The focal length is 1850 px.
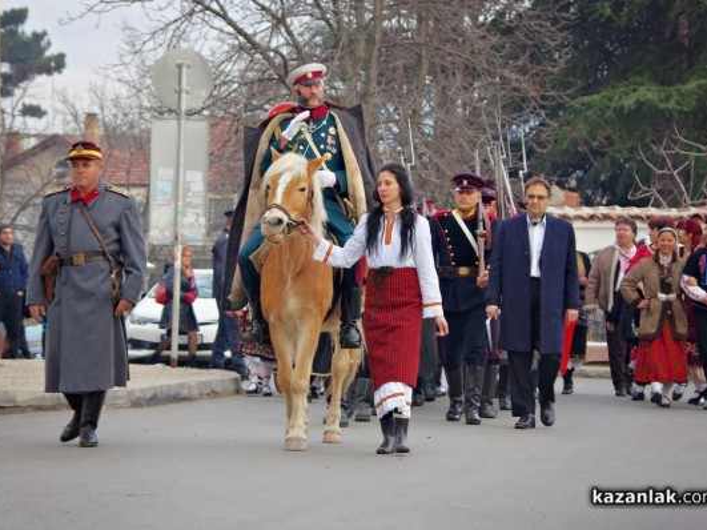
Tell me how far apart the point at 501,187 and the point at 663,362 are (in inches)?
98.2

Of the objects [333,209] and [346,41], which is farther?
[346,41]

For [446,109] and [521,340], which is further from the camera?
[446,109]

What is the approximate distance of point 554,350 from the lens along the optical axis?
1482 cm

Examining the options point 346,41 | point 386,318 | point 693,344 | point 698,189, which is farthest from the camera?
point 698,189

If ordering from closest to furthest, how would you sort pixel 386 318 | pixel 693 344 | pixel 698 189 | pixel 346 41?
pixel 386 318
pixel 693 344
pixel 346 41
pixel 698 189

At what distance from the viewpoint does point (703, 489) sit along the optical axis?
10.6m

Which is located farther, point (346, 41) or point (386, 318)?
point (346, 41)

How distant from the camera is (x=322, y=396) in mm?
19796

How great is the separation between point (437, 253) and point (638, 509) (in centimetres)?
729

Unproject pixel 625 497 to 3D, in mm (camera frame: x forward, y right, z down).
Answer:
(9988, 1470, 1257)

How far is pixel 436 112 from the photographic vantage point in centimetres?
2958

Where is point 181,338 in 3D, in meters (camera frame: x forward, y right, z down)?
(25.84, -2.41, 1.04)

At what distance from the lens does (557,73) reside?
36.9 metres

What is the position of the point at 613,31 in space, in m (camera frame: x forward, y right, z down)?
(40.70, 5.73, -5.15)

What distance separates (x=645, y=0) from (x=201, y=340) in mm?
16425

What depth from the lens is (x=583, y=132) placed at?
38575 mm

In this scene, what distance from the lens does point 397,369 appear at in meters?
12.4

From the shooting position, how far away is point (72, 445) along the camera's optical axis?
502 inches

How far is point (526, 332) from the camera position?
14.9 m

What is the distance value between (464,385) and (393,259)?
14.4ft

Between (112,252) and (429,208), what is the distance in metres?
6.83

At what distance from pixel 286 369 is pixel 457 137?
17.0m
